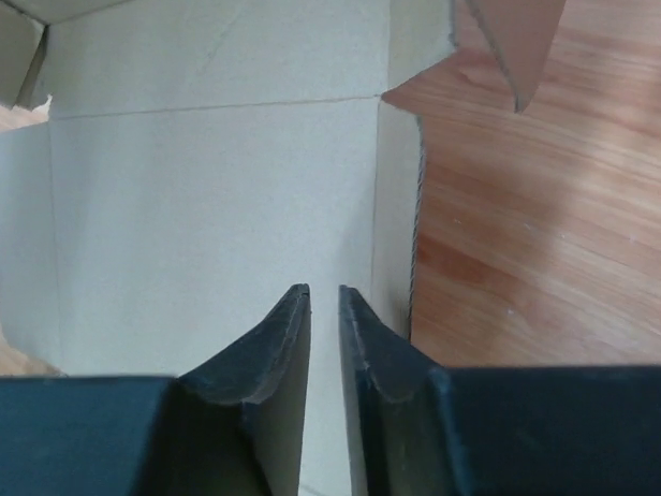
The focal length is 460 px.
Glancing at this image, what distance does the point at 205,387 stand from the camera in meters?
0.072

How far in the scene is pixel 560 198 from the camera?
0.687 feet

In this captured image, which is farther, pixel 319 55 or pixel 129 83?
pixel 129 83

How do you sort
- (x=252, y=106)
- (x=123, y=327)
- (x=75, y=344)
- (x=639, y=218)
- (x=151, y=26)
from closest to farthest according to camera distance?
(x=639, y=218), (x=252, y=106), (x=151, y=26), (x=123, y=327), (x=75, y=344)

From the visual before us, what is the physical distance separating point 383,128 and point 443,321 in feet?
0.321

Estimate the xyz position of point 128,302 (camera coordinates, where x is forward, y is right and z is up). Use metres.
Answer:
(0.284, -0.125, -0.034)

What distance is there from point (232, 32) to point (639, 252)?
0.216m

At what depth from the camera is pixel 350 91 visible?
0.206 meters

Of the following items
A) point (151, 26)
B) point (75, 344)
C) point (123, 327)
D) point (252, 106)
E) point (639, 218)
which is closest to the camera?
point (639, 218)

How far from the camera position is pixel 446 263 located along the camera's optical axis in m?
0.228

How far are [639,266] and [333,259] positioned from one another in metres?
0.132

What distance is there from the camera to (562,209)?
20.9cm

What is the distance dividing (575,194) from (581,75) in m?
0.055

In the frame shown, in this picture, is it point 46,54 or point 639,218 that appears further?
point 46,54

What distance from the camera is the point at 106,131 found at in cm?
27.9

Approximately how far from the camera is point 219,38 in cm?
23.5

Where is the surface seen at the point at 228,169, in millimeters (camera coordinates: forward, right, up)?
(241, -54, 41)

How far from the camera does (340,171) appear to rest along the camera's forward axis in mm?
212

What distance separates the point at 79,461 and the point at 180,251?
0.241m

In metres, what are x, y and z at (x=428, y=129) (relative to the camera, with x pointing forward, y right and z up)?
(0.237, 0.051, 0.061)

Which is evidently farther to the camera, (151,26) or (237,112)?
(151,26)

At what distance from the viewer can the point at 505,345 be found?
215 mm
